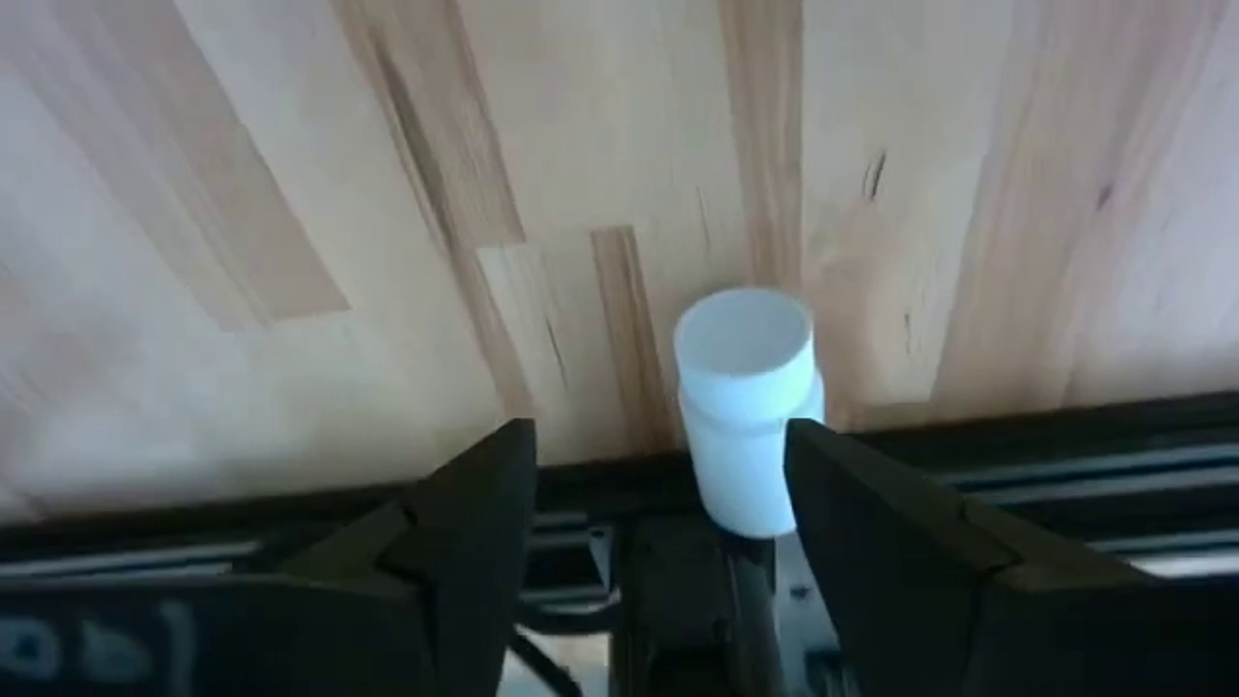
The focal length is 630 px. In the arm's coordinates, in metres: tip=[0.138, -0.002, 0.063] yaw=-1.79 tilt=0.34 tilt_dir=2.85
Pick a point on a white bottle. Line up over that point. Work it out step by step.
White bottle: pixel (750, 378)
Where the gripper would land: (663, 226)
Error right in the picture ≈ 0.021 m
Error up in the picture ≈ -0.020 m
Picture right, in the arm's axes = (cos(yaw), sin(yaw)) = (cos(-1.79), sin(-1.79)) = (-0.217, -0.976)
Picture up, in the arm's axes = (-sin(yaw), cos(yaw)) = (0.976, -0.217)
Move = error right × picture right + error up × picture up = 0.021 × (-0.217, -0.976) + (-0.020) × (0.976, -0.217) = (-0.024, -0.016) m
Target = tip + move = (0.138, -0.002) + (-0.024, -0.016) = (0.114, -0.018) m
Distance to move = √((-0.024)² + (-0.016)²) = 0.029 m
Lined up already (within 0.02 m)? 0.029 ≥ 0.02, so no
